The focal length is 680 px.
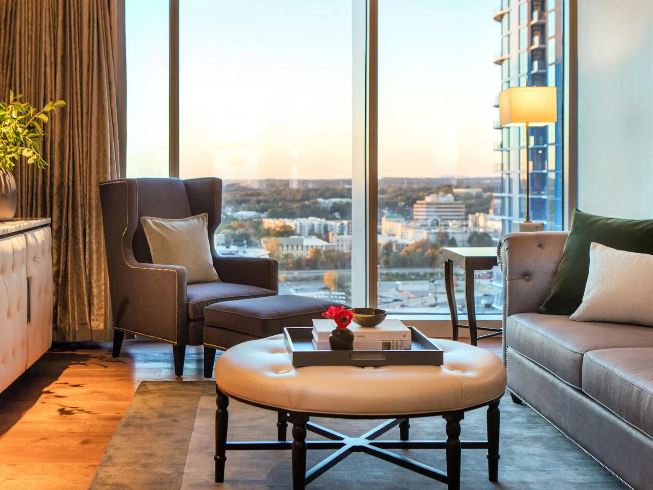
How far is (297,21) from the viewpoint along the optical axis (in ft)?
15.6

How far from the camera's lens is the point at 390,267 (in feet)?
15.9

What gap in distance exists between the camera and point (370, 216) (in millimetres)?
4793

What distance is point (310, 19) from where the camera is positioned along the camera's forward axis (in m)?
4.75

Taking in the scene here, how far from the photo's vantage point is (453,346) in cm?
238

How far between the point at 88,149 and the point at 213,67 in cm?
103

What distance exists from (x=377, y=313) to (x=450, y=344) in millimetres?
300

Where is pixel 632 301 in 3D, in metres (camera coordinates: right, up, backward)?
(1.19, -0.22, -2.67)

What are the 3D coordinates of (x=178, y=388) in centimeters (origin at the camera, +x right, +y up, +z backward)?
(-74, -72, -342)

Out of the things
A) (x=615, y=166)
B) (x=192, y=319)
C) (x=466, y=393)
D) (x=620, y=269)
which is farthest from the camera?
(x=615, y=166)

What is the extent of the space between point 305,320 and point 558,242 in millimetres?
1280

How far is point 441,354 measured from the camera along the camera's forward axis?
210cm

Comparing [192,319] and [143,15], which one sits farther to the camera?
[143,15]

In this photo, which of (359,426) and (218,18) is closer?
(359,426)

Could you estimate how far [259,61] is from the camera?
15.5 feet

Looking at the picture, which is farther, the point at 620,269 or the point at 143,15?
the point at 143,15

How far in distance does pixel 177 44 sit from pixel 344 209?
160 cm

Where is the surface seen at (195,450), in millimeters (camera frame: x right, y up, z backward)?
(-493, -774, -2572)

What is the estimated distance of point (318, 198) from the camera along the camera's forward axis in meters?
4.82

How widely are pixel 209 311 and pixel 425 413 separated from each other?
1841mm

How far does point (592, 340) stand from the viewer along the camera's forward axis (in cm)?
245

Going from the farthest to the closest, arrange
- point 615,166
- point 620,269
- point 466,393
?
point 615,166
point 620,269
point 466,393

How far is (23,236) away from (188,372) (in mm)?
1125
